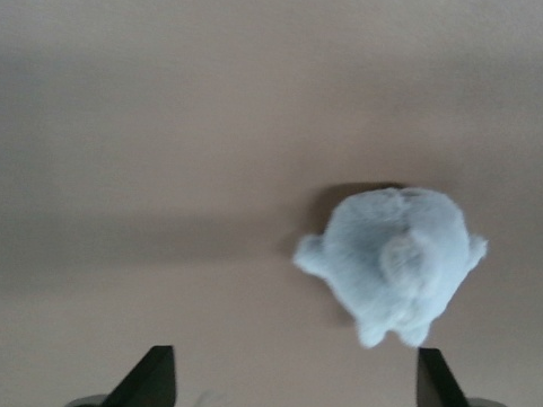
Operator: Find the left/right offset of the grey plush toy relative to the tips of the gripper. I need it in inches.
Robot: 1.9 inches to the right
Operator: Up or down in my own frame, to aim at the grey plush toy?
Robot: up
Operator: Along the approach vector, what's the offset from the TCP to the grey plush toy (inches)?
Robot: 2.9 inches
